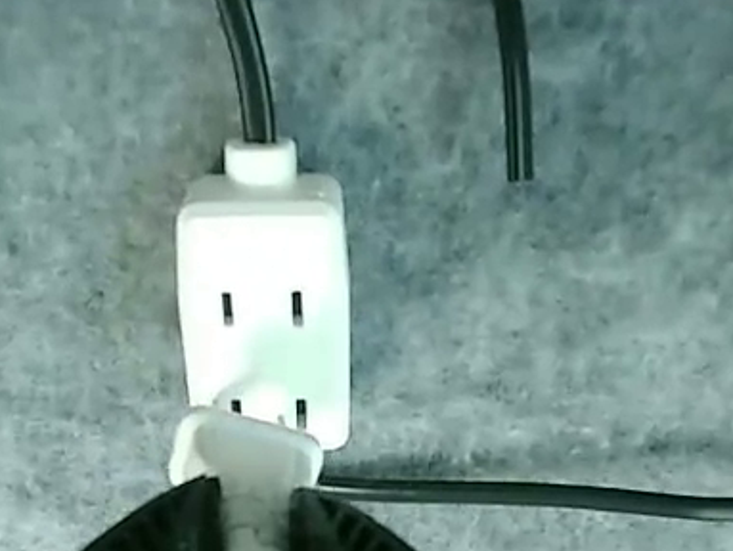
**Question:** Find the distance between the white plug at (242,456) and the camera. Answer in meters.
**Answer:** Around 0.135 meters.

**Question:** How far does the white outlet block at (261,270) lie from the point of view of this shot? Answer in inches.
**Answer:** The camera is 5.6 inches from the white outlet block at (261,270).

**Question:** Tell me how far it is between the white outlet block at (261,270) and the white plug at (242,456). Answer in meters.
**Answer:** Roughly 0.031 meters in a straight line.

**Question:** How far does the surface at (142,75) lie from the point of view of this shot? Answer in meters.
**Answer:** Approximately 0.151 meters.

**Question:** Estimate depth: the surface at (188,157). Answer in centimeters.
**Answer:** The surface at (188,157) sits about 15.6 centimeters away.

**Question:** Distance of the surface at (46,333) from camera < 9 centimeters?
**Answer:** no

